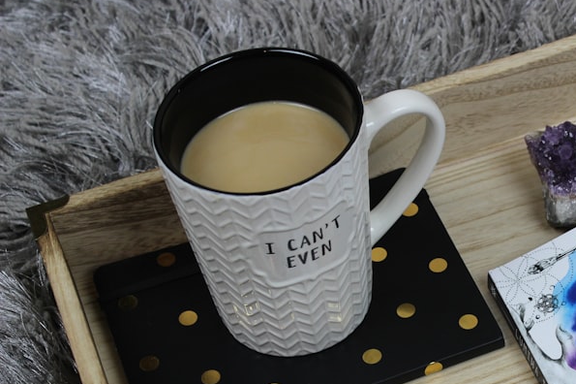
Question: How wide do my fingers need to spread to hold the white ceramic mug @ x=294, y=226 in mm? No need to be exact.
Answer: It measures about 111 mm.

Question: How much does the black mug interior rim @ x=251, y=88 measure along its longest side in mm? No need to be exact.
Answer: I'd put the black mug interior rim @ x=251, y=88 at 92 mm.

Question: What's the camera's distance to the black mug interior rim @ x=251, y=88 in mm? No need to be exact.
Answer: The camera is 816 mm from the black mug interior rim @ x=251, y=88.

